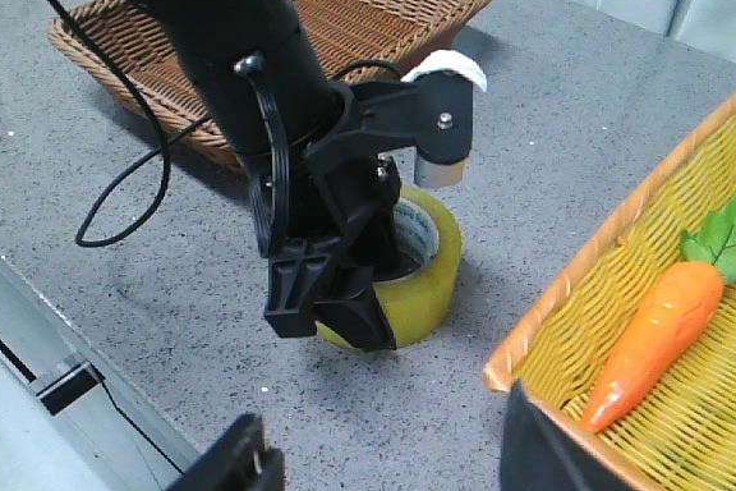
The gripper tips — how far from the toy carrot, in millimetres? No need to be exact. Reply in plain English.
approx 311 mm
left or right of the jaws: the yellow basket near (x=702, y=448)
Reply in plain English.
Should be right.
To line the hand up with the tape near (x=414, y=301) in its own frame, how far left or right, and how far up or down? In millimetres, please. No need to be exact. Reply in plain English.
To line the gripper up with the tape near (x=414, y=301) in its own frame, it should move 18 mm right and 68 mm down.
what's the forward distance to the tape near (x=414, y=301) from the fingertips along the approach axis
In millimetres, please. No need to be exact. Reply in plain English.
Roughly 243 mm.
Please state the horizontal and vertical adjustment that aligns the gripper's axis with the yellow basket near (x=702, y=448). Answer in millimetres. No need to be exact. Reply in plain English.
The gripper should go 176 mm right and 138 mm down.
